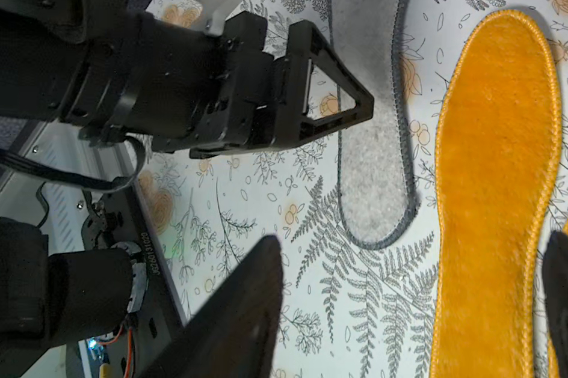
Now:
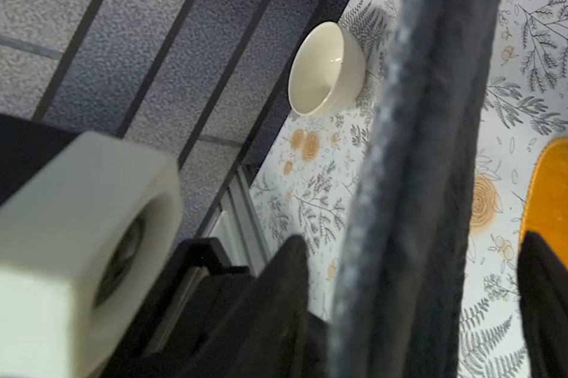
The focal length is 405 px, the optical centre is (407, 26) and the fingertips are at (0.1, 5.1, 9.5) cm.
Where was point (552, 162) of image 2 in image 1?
[487, 37]
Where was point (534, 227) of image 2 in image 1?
[458, 109]
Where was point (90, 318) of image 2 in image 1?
out of view
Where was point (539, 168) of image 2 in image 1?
[470, 45]
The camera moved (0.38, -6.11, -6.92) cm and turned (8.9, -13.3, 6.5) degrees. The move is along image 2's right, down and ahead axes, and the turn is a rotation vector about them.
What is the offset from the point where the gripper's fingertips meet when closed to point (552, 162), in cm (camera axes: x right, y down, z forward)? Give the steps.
Same point in image 1: (487, 37)
Lens distortion: small, but non-square pixels can throw off triangulation
Depth by eye ≈ 31.6 cm
Right of the camera ≈ 11.2 cm
Down from the camera ≈ 9.9 cm
From the fingertips = (right, down, depth) - fingertips = (11.2, 9.9, 31.6) - (0.1, 5.1, 9.5) = (11.1, 4.8, 22.1) cm
Between the fingers? no
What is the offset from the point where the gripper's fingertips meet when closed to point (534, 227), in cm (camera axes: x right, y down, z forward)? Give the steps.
Same point in image 1: (458, 109)
Lens distortion: small, but non-square pixels can throw off triangulation
Depth by eye ≈ 31.0 cm
Right of the camera ≈ 9.6 cm
Down from the camera ≈ 14.4 cm
From the fingertips = (right, down, depth) - fingertips = (9.6, 14.4, 31.0) - (0.1, 5.1, 9.5) = (9.5, 9.3, 21.5) cm
Between the fingers? no
